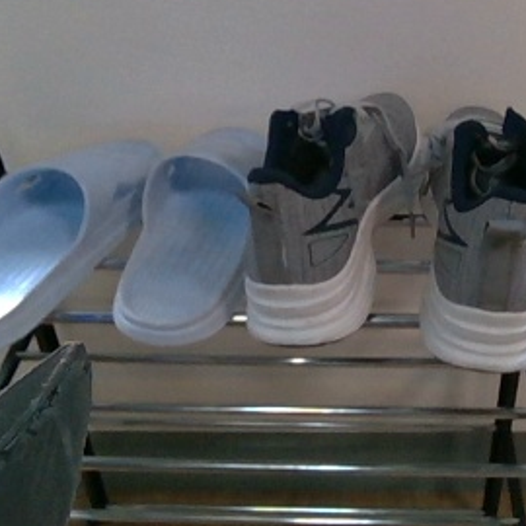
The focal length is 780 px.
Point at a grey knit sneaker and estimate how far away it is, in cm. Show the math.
Location: (332, 180)
Opposite edges: (330, 339), (335, 107)
Size in pixels = √((335 − 330)² + (339 − 107)²) = 232 px
Real size ≈ 14.3 cm
Distance from the camera = focal length × real size ÷ size in pixels = 780 × 14.3 ÷ 232 = 48.1 cm
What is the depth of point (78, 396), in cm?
9.5
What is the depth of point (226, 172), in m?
0.558
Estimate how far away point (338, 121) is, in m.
0.479
